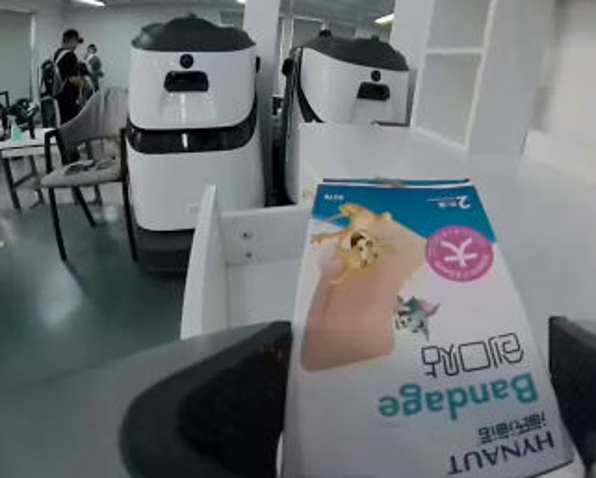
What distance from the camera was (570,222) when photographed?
0.859ft

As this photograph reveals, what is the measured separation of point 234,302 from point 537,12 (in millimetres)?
886

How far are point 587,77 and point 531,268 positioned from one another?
69.0cm

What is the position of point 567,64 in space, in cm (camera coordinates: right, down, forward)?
(69.4, -47.4, 41.9)

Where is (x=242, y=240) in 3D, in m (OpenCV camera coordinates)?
(-0.080, 0.003, 0.429)

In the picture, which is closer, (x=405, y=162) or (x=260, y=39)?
(x=405, y=162)

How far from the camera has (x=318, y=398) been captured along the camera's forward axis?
0.304ft

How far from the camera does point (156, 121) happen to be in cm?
106.9

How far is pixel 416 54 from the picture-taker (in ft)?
4.115

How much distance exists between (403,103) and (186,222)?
113.5 centimetres

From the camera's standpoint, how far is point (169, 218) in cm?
127.8

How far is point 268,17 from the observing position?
1462 mm

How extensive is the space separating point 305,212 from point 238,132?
0.888 meters

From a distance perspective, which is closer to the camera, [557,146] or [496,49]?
[496,49]

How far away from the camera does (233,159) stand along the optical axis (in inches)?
47.51

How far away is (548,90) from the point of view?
19.88 inches

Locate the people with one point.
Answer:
[69, 71]

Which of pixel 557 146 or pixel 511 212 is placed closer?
pixel 511 212
